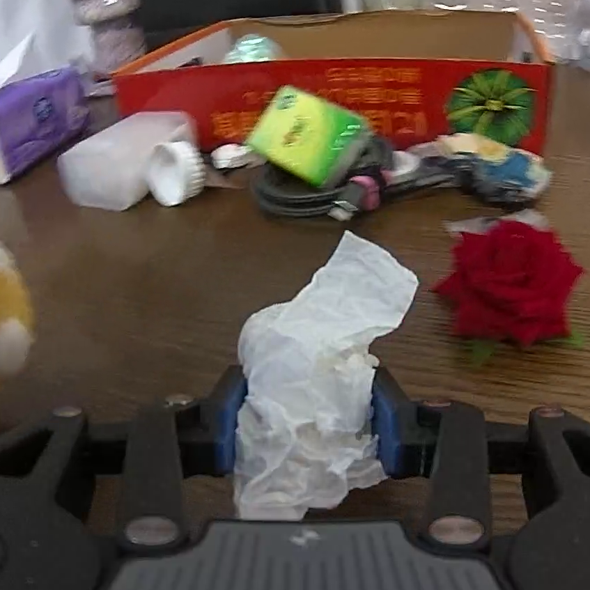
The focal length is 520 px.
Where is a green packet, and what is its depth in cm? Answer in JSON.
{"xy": [302, 132], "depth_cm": 30.6}
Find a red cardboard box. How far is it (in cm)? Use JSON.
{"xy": [426, 76], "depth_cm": 30.5}
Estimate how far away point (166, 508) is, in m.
0.061
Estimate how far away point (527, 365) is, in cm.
18.3
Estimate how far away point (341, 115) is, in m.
0.299
